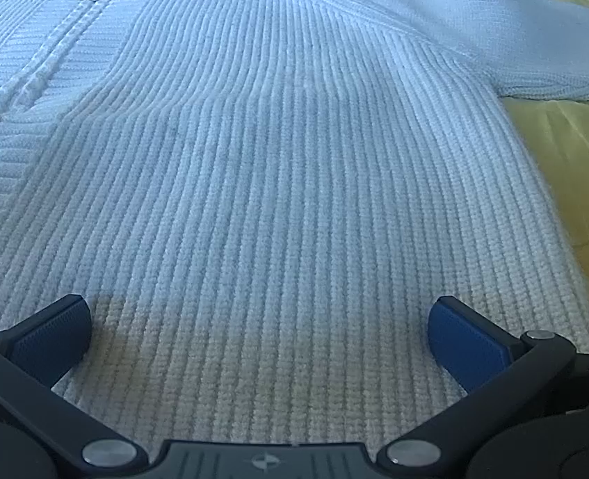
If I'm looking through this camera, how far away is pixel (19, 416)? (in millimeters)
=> 63 mm.
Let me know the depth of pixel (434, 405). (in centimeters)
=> That's 12.9 cm.
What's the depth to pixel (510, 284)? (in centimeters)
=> Its depth is about 15.0 cm.
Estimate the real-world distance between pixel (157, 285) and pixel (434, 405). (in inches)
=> Roughly 3.4 in in a straight line.
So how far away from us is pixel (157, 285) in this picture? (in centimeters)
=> Roughly 15.4 cm from the viewpoint.
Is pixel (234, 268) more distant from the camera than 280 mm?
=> no
